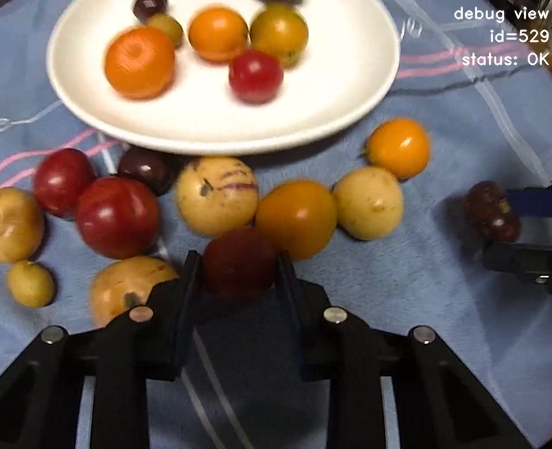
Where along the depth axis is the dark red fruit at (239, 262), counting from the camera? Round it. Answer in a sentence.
The camera is 0.11 meters from the dark red fruit at (239, 262).
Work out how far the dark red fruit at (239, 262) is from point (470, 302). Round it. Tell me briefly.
~0.15 meters
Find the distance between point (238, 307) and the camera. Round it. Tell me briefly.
Maybe 0.14 meters.
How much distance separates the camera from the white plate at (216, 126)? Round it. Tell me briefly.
About 0.16 meters.
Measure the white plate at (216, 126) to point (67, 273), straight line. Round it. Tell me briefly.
0.12 meters
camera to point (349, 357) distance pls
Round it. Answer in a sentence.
It's 0.07 meters away.
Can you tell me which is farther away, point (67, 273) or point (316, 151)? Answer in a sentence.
That would be point (316, 151).
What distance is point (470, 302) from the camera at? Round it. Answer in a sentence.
I'd say 0.15 meters.
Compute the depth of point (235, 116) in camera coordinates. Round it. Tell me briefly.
0.16 meters from the camera.
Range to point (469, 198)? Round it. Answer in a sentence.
Point (469, 198) sits about 0.14 meters away.
